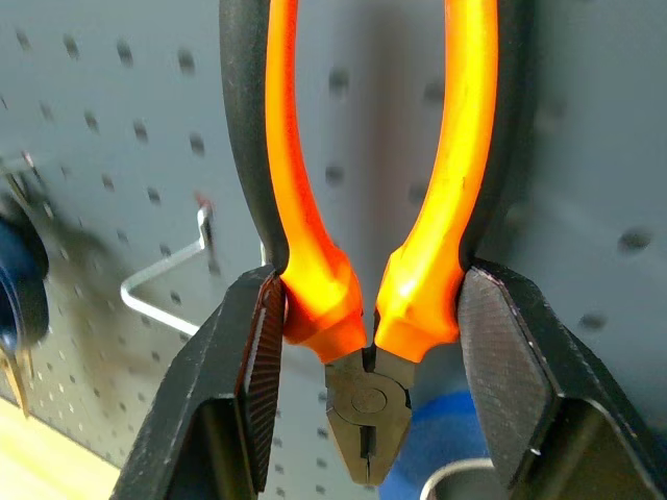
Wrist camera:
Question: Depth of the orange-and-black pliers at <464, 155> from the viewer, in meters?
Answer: It's roughly 0.073 m from the lens.

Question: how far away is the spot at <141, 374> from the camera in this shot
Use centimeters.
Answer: It's 23.7 cm away.

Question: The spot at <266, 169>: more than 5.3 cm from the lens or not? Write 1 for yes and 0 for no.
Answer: 1

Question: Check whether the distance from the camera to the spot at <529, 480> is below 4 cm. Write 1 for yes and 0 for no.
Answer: 0

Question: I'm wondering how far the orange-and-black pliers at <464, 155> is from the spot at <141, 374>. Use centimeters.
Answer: Looks like 22.9 cm.

